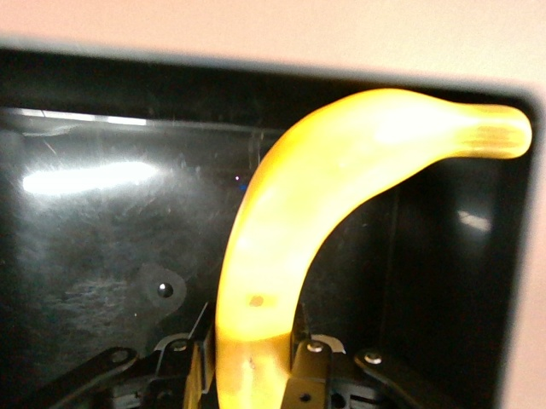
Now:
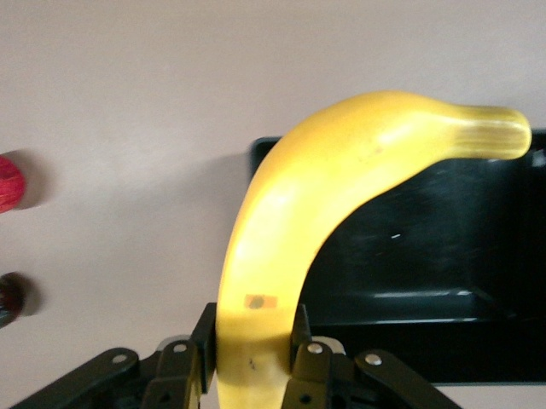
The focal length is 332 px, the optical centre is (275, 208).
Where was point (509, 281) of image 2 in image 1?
hidden
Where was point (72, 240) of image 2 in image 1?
out of view
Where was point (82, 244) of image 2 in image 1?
out of view
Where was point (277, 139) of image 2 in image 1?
out of view
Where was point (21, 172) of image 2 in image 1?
out of view
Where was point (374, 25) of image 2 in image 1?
out of view
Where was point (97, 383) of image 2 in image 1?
on the gripper
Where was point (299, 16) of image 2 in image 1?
out of view
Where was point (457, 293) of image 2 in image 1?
hidden
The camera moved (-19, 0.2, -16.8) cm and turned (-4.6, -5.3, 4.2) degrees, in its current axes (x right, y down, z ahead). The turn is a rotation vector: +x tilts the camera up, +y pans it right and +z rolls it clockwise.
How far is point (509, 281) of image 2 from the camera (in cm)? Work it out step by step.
In image 1: hidden, so can't triangulate
Estimated depth ≈ 40.3 cm
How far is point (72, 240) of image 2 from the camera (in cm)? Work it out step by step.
In image 1: out of view, so can't triangulate
Estimated depth ≈ 40.6 cm
